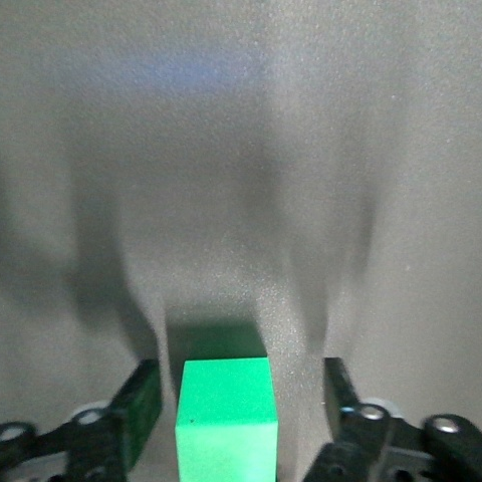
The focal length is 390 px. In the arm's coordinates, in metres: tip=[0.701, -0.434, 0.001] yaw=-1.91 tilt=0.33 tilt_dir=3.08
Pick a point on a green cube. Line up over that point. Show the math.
Green cube: pixel (226, 416)
Spot straight below the gripper: (242, 392)
Offset right in the picture ≈ -0.006 m
Offset up in the picture ≈ 0.017 m (as if seen from straight overhead; perspective puts the point's pixel below the landing spot)
Picture right, in the arm's axes = (cos(yaw), sin(yaw)) = (cos(-1.91), sin(-1.91)) = (-0.333, -0.943)
Picture up, in the arm's axes = (-sin(yaw), cos(yaw)) = (0.943, -0.333)
Move = offset right · picture right + offset up · picture up = -0.006 · (-0.333, -0.943) + 0.017 · (0.943, -0.333) = (0.018, 0.000) m
Target = tip + move = (0.701, -0.434) + (0.018, 0.000) = (0.719, -0.434) m
Length of the move = √(0.018² + 0.000²) = 0.018 m
Lined up to begin with (within 0.02 m)? 0.018 < 0.02, so yes
